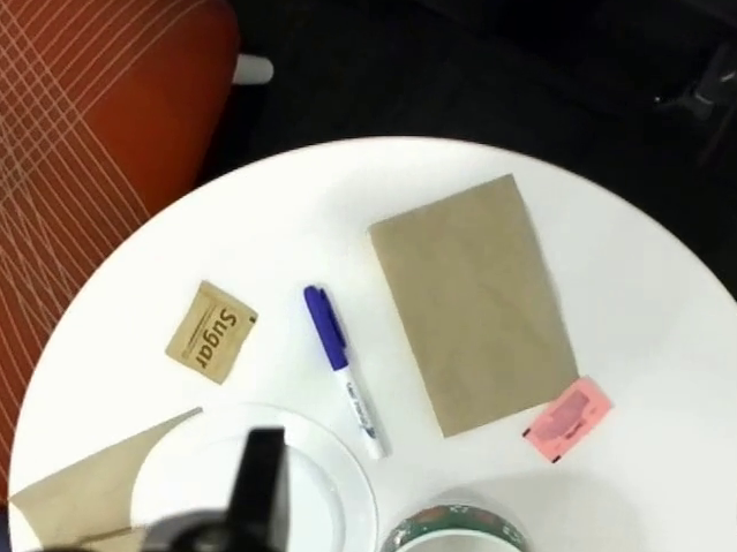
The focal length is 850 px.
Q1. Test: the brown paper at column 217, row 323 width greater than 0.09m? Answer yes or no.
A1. no

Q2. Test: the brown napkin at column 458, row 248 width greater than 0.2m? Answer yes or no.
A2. no

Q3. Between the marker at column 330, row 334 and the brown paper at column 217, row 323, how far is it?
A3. 0.084m

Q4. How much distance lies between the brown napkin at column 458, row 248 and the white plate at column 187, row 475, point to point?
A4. 0.264m

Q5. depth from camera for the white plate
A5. 0.641m

